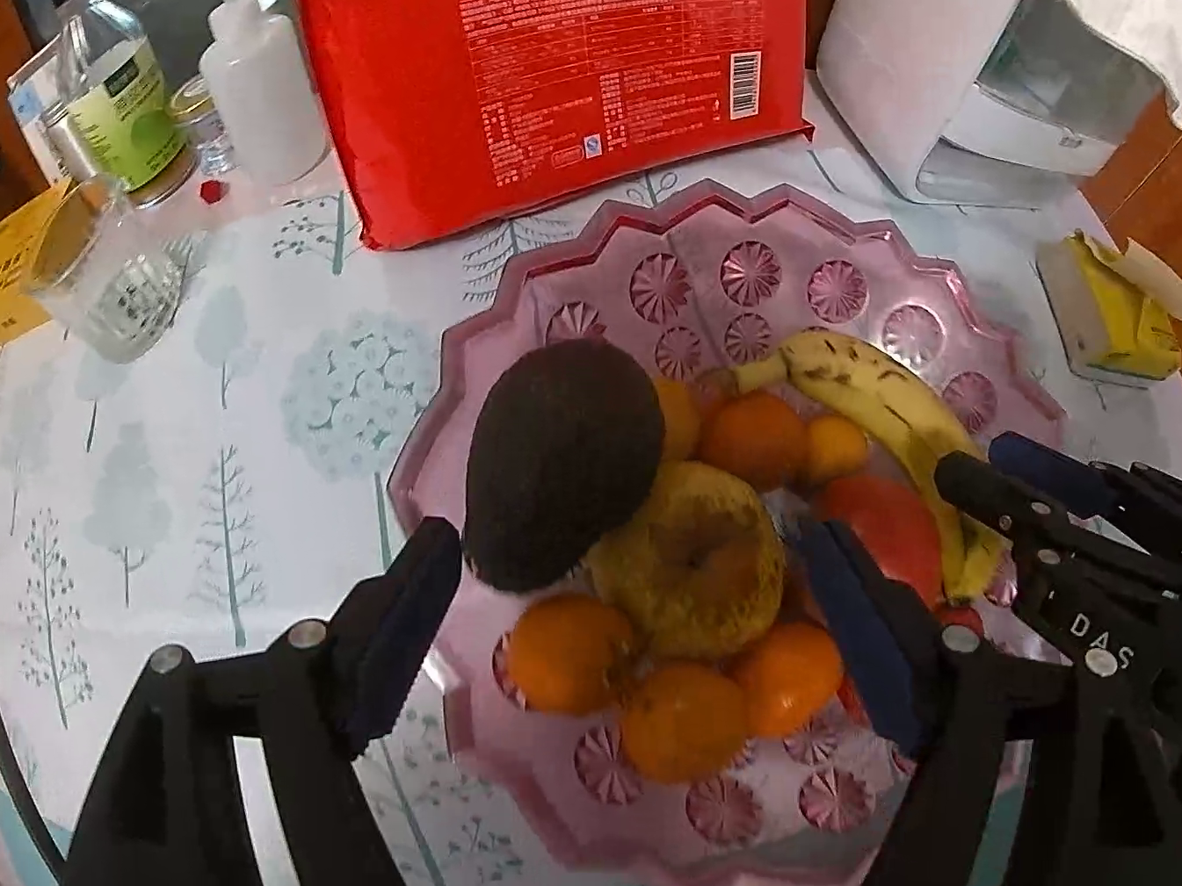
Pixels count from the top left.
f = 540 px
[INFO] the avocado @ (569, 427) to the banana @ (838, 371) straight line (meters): 0.124
